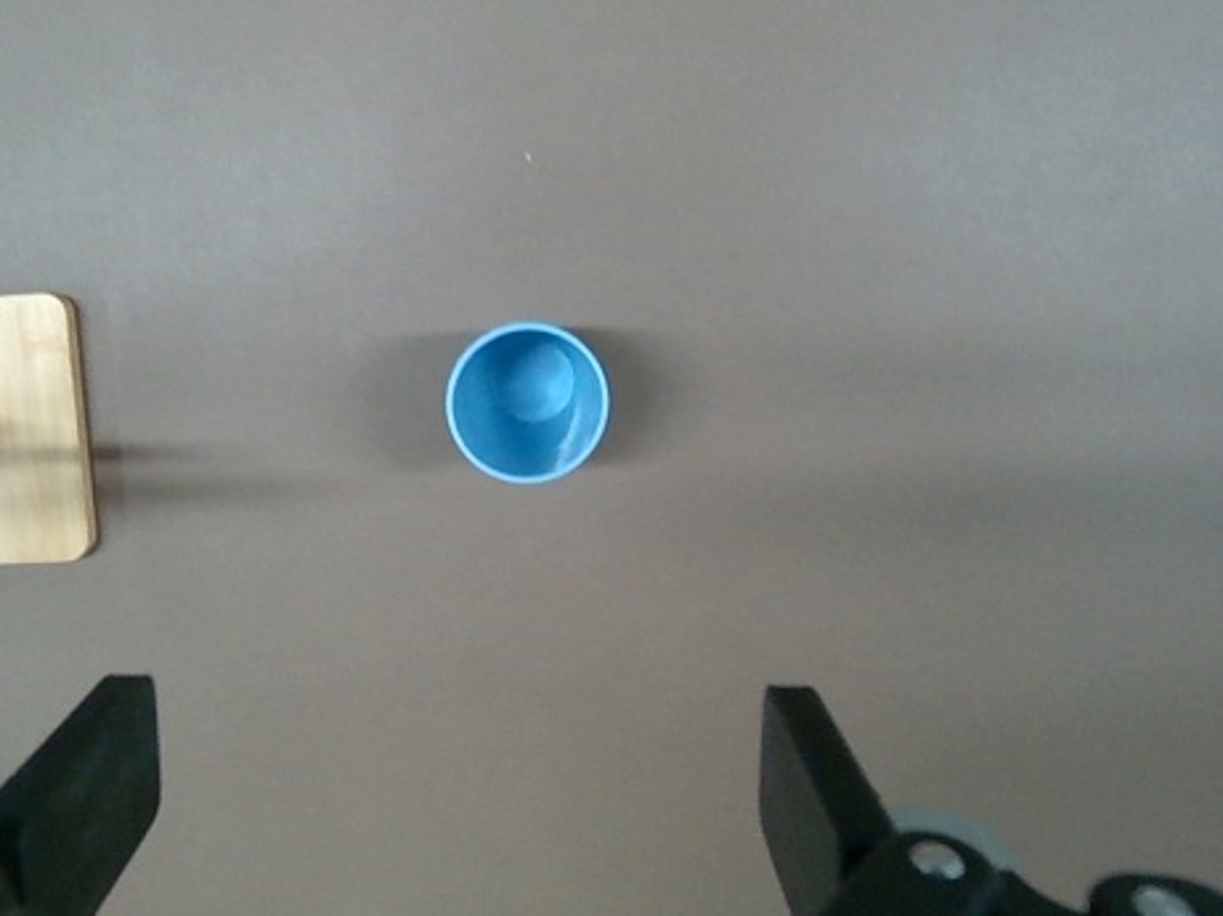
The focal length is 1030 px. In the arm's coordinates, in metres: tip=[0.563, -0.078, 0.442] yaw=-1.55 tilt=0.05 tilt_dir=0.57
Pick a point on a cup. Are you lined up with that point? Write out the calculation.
Cup: at (529, 407)
Where the gripper would land: (529, 432)
Gap right in the image ≈ -0.001 m
Gap up in the image ≈ 0.012 m
Image right, in the arm's axes = (cos(yaw), sin(yaw)) = (cos(-1.55), sin(-1.55)) = (0.021, -1.000)
Image up, in the arm's axes = (-sin(yaw), cos(yaw)) = (1.000, 0.021)
Move = gap right · image right + gap up · image up = -0.001 · (0.021, -1.000) + 0.012 · (1.000, 0.021) = (0.012, 0.001) m
New position = tip + move = (0.563, -0.078) + (0.012, 0.001) = (0.575, -0.077) m
Length of the move = √(0.012² + 0.001²) = 0.012 m
Lined up (within 0.02 m)? 0.012 < 0.02, so yes
